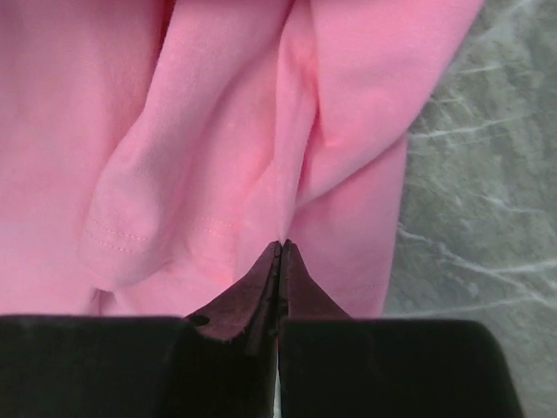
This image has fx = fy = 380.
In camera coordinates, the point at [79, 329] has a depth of 3.4 cm.
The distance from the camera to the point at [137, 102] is 15.0 cm.
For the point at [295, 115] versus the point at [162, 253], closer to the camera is the point at [295, 115].
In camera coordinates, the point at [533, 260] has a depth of 18.2 cm.
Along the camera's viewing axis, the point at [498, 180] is 16.9 cm out.
